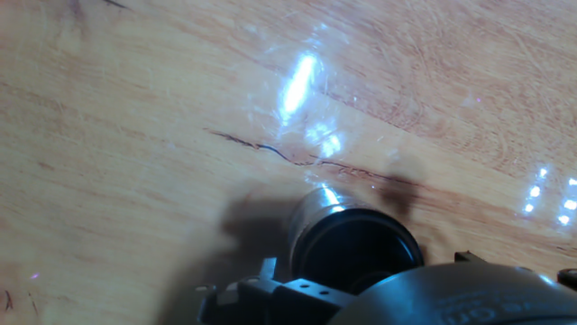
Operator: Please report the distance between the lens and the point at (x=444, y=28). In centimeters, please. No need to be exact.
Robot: 30 centimeters.
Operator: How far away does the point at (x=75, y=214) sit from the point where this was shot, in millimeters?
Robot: 300 millimeters.
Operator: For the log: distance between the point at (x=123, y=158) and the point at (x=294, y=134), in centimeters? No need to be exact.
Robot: 13 centimeters.
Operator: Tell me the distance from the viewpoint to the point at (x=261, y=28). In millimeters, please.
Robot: 298 millimeters.
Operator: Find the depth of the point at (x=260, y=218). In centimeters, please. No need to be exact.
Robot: 30 centimeters.
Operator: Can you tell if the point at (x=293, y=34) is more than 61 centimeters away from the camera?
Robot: No.
